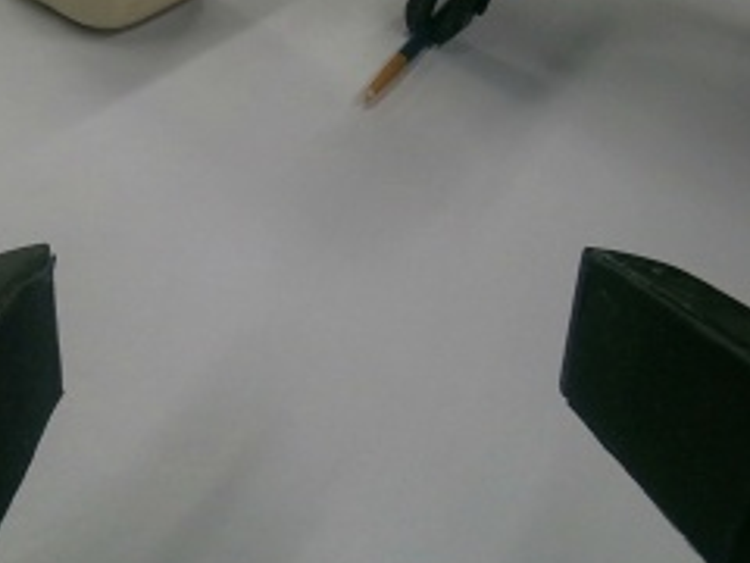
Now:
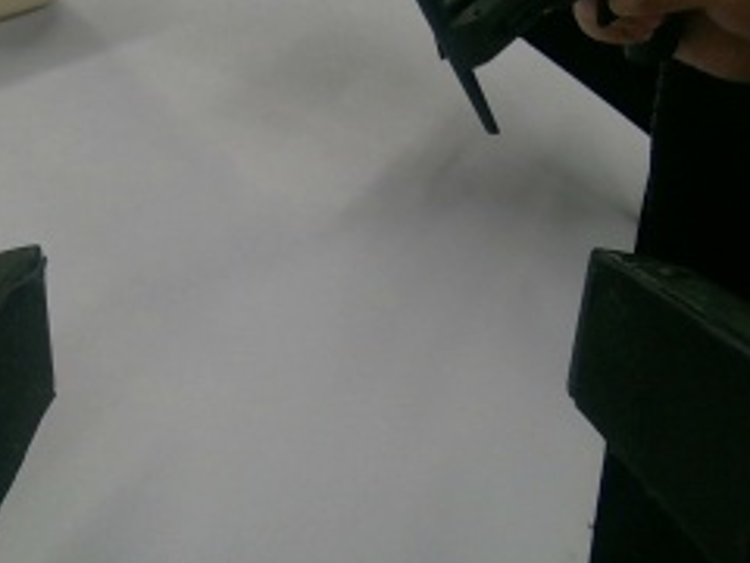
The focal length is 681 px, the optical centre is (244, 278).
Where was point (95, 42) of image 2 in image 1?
[239, 21]
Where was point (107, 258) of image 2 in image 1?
[281, 207]
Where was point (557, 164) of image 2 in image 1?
out of view
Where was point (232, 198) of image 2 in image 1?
[393, 140]
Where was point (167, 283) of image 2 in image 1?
[341, 224]
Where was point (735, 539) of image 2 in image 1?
on the gripper
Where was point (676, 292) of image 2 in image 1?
on the gripper
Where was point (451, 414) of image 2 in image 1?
hidden
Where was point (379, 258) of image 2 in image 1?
[558, 177]
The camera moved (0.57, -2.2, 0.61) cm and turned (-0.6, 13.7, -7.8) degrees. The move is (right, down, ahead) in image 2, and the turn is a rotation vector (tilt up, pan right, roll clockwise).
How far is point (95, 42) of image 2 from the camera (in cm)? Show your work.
Match in image 1: (239, 21)
Lens distortion: small
Without the rotation = (239, 21) rotated by (0.6, -13.7, 7.8) degrees = (110, -3)
Shift in y = -3 - 42 = -45 px
Pixels from centre = -3 - 278 = -281 px
Depth = (focal length * move down - pixels from centre * move ahead) / shift = (681 * (-2.2) - (-281) * 0.61) / (-45) = (-1498.2 - (-171.41)) / (-45) = -1326.79 / (-45) = 29.5 cm
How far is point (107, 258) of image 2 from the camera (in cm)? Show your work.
Match in image 1: (281, 207)
Lens distortion: small
Without the rotation = (281, 207) rotated by (0.6, -13.7, 7.8) degrees = (127, 193)
Shift in y = 193 - 258 = -65 px
Pixels from centre = 193 - 278 = -85 px
Depth = (focal length * move down - pixels from centre * move ahead) / shift = (681 * (-2.2) - (-85) * 0.61) / (-65) = (-1498.2 - (-51.85)) / (-65) = -1446.35 / (-65) = 22.3 cm
